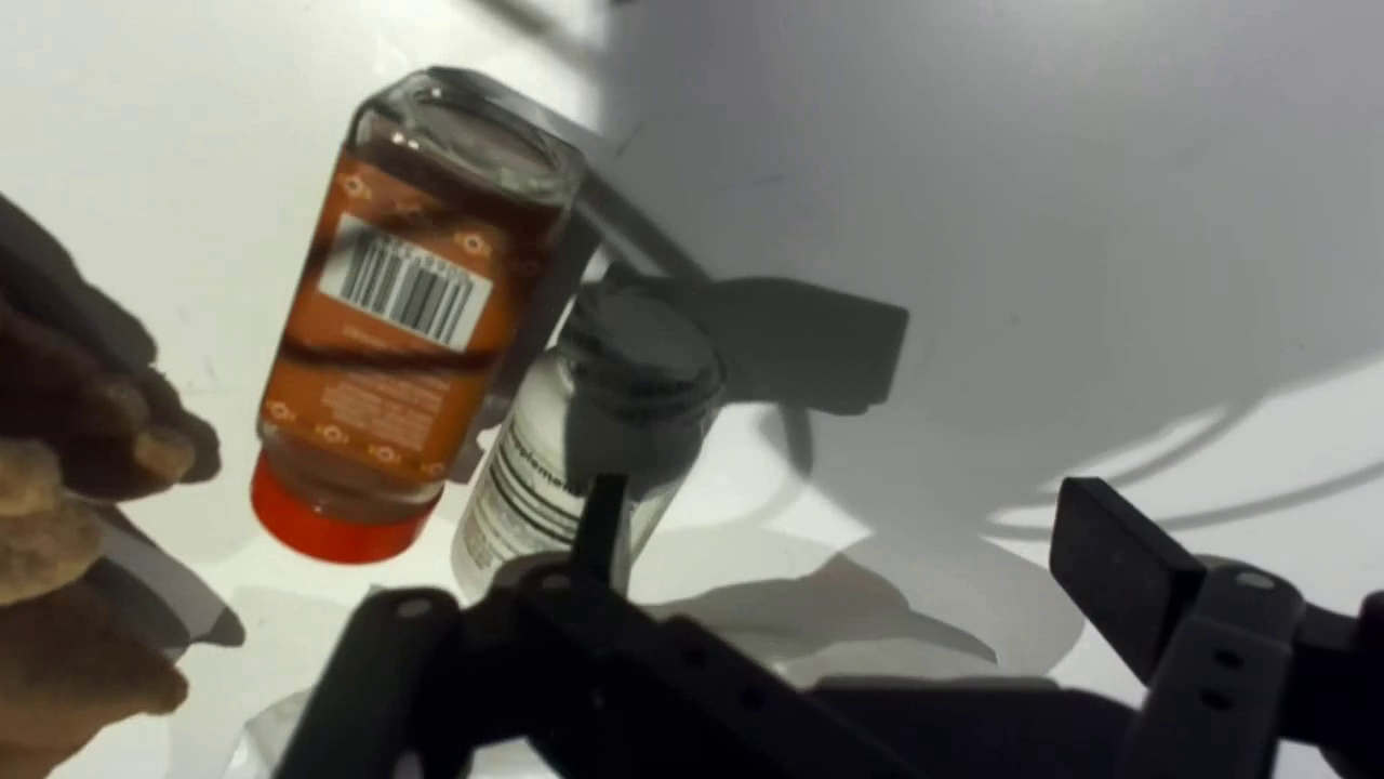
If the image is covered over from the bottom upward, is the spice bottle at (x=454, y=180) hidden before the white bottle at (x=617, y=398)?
no

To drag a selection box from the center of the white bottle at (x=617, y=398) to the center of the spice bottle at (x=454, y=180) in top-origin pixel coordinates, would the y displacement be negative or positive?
negative

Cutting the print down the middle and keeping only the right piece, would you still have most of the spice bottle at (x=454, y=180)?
no

